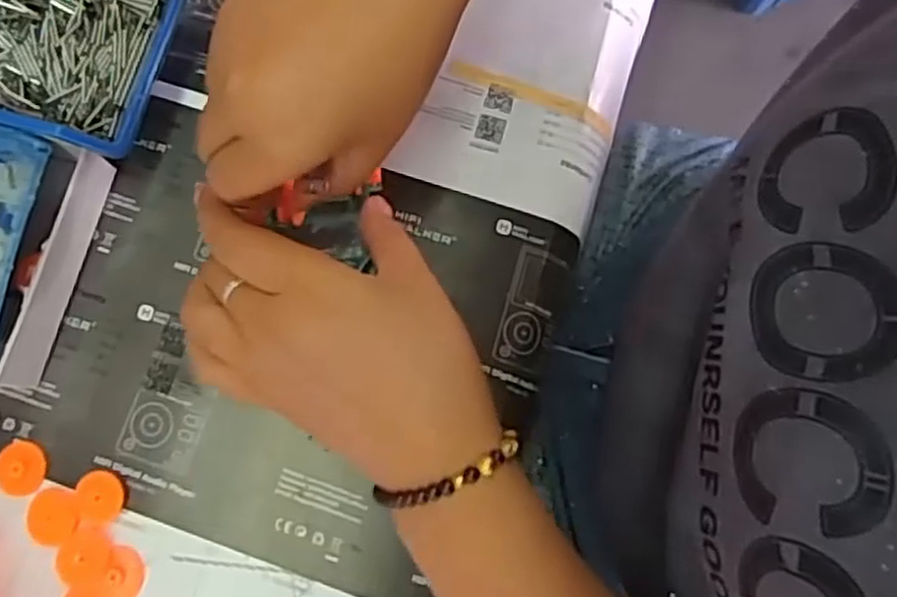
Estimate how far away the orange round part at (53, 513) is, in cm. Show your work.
Endpoints: (52, 486), (52, 547)
True span: about 2.6 cm
Apparent span = 547 - 486 = 61 px
Focal length: about 740 px
Depth = focal length * true span / apparent span = 740 * 2.6 / 61 = 31.5 cm
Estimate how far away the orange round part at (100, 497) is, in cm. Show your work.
Endpoints: (100, 469), (100, 525)
True span: about 2.4 cm
Apparent span = 525 - 469 = 56 px
Depth = focal length * true span / apparent span = 740 * 2.4 / 56 = 31.7 cm
